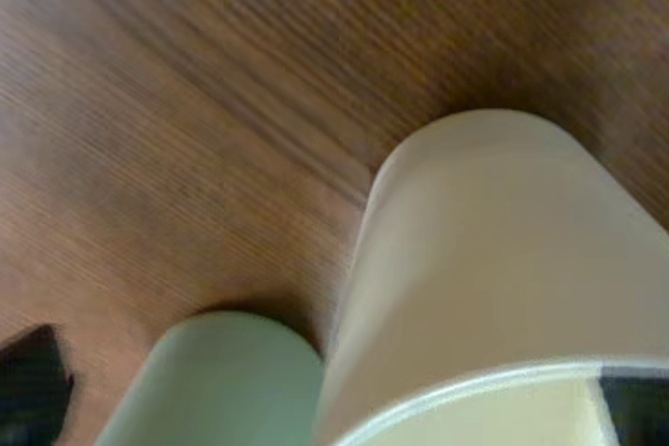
The correct sideways move for the gripper to avoid the green cup at (224, 389) is to the right.
Horizontally in the image, the cream cup at (520, 269) is, relative to the green cup at (224, 389), to the right.
The answer for where the green cup at (224, 389) is vertically in the image relative to the cream cup at (520, 269) is down.
Distance to the camera of the cream cup at (520, 269), compared with the green cup at (224, 389): closer.
